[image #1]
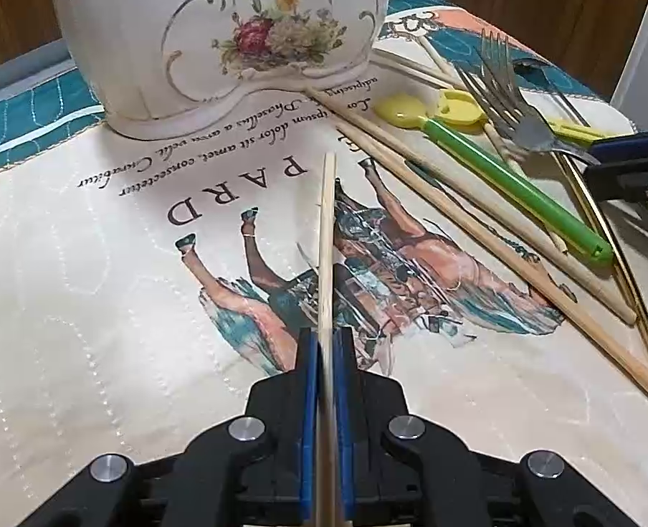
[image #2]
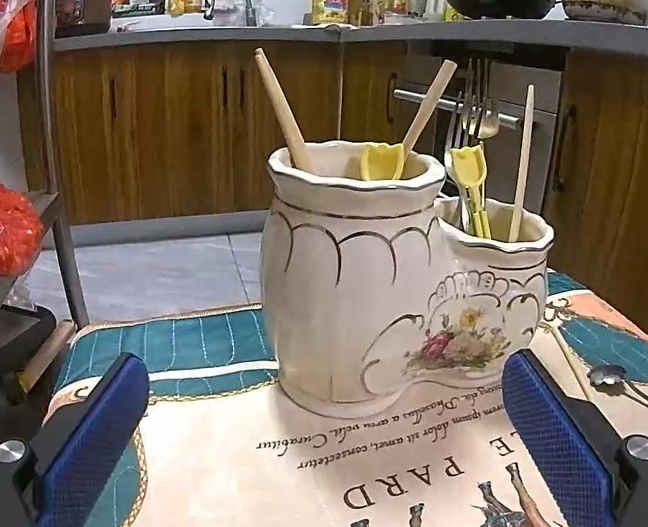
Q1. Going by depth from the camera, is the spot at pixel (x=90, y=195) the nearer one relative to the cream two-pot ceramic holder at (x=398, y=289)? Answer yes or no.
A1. no

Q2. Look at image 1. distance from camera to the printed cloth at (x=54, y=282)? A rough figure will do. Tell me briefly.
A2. The depth is 15 cm.

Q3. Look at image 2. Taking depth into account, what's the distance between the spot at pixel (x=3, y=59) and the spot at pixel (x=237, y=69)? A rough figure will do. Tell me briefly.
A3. Looks like 79 cm.

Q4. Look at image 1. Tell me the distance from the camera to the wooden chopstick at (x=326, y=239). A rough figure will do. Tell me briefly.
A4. That's 16 cm.

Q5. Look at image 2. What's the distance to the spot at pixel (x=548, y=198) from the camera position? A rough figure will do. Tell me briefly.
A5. I'd say 70 cm.

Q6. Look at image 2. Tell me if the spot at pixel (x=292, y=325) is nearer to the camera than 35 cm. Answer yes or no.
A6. yes

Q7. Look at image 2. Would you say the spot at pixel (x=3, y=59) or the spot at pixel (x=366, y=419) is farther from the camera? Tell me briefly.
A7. It's the spot at pixel (x=3, y=59).

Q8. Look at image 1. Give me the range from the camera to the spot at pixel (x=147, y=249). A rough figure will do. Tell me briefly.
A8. About 16 cm.

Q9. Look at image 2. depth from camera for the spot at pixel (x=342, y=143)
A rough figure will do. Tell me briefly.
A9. Looks like 24 cm.

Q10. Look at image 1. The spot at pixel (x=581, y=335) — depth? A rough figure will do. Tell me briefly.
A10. Looks like 14 cm.

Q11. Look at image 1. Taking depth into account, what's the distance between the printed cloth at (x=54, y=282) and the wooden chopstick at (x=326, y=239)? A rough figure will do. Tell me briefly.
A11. Close to 11 cm.

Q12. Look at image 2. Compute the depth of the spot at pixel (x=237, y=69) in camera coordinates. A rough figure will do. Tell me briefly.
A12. Maybe 140 cm.

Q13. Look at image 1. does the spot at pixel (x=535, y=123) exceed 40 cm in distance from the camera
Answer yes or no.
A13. no

